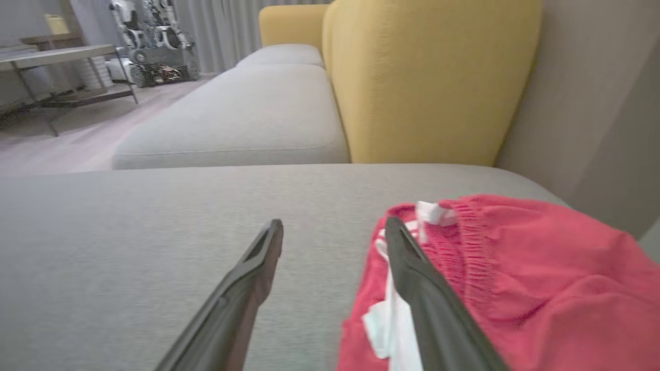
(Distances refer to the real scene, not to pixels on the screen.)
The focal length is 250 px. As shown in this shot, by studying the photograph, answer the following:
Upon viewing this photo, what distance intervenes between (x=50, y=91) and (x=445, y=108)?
320.9 cm

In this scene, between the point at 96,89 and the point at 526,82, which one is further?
the point at 96,89

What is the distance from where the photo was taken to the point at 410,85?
44.0 cm

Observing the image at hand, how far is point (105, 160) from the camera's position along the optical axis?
4.160 feet

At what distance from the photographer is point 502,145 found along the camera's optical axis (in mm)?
527

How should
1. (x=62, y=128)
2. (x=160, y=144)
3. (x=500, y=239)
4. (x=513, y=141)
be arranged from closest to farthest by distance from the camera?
(x=500, y=239) → (x=513, y=141) → (x=160, y=144) → (x=62, y=128)

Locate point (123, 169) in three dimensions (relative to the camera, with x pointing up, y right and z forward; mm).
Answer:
(83, -460, 554)

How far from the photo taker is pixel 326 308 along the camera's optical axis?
201mm

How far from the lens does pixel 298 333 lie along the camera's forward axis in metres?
0.187

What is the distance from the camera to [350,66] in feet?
1.924

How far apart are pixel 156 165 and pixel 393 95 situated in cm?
51.7

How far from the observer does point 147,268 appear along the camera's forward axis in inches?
9.02

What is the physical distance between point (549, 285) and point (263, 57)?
1.991 meters

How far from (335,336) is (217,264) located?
125 millimetres

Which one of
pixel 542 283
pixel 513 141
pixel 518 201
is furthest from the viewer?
pixel 513 141

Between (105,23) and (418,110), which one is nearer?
(418,110)

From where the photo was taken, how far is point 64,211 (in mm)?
303

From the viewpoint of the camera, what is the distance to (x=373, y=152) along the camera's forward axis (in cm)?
53.0

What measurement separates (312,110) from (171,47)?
303.9cm

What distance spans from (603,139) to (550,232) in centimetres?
31.6

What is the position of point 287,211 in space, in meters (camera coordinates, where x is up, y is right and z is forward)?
(-0.006, -0.050, 0.297)

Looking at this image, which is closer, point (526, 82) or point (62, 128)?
point (526, 82)

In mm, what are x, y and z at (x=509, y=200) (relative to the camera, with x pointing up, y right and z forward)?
(4, 142, 199)
